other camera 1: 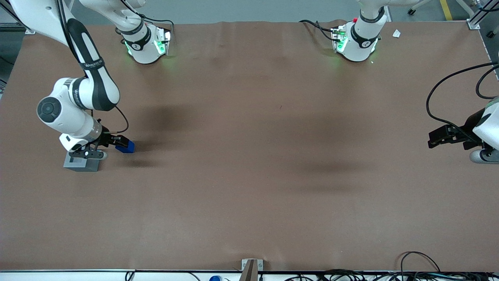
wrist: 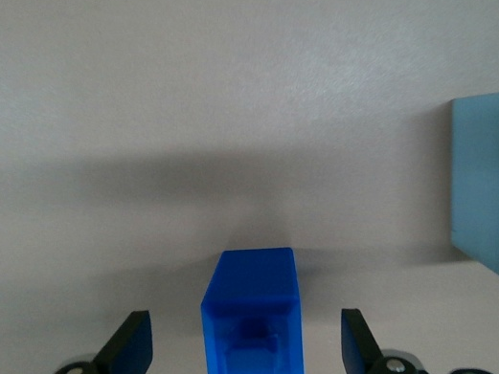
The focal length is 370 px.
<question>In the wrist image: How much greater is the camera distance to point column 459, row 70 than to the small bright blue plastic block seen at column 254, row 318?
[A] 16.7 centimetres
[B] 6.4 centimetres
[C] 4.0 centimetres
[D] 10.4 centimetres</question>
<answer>[C] 4.0 centimetres</answer>
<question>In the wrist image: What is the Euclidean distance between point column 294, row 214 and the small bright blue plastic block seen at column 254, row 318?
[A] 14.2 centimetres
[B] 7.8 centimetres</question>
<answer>[B] 7.8 centimetres</answer>
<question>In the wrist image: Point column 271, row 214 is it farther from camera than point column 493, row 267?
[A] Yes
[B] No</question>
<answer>[A] Yes</answer>
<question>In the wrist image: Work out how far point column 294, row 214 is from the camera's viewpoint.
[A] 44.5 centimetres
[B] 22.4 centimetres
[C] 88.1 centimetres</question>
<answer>[B] 22.4 centimetres</answer>
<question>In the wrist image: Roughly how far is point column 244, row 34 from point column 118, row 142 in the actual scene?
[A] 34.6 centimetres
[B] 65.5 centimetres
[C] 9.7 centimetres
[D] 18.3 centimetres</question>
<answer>[C] 9.7 centimetres</answer>
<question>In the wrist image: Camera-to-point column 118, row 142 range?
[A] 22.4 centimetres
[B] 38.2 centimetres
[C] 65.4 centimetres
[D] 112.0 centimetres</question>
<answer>[A] 22.4 centimetres</answer>
